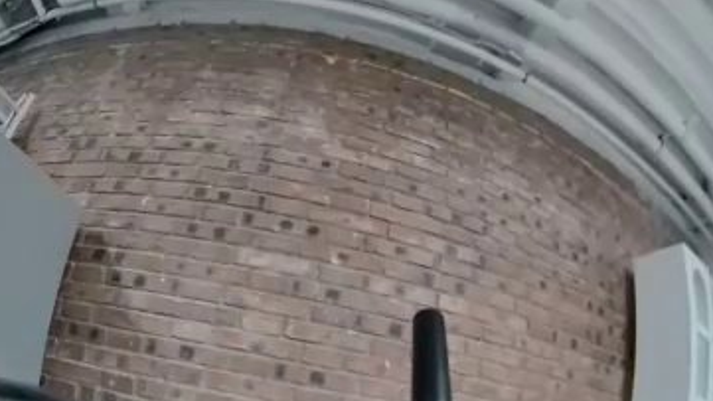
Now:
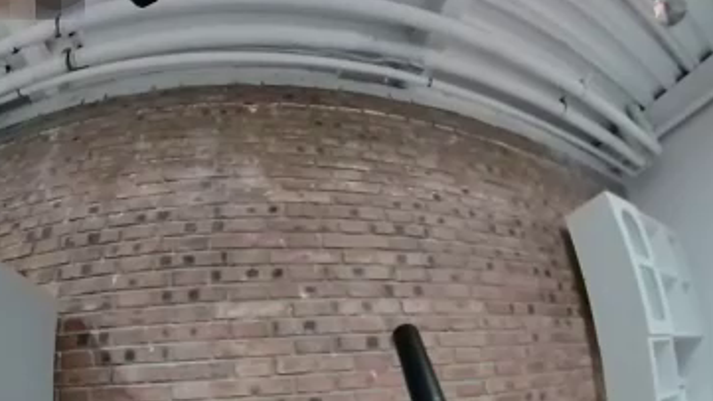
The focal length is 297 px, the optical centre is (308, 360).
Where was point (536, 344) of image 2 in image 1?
[568, 382]
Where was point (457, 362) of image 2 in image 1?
[479, 376]
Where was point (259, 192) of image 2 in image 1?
[316, 144]
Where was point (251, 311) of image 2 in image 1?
[275, 263]
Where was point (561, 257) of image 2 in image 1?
[619, 300]
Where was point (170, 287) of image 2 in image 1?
[198, 220]
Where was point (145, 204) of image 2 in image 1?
[194, 132]
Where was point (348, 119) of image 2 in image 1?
[430, 93]
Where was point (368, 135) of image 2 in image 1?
[447, 114]
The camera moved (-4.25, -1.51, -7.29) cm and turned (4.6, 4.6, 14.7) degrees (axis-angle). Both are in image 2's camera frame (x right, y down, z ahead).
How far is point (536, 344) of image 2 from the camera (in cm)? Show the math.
In image 1: (568, 382)
Lens distortion: too large to triangulate
Depth ≈ 104.0 cm
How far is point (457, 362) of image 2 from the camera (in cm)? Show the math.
In image 1: (479, 376)
Lens distortion: too large to triangulate
Depth ≈ 96.8 cm
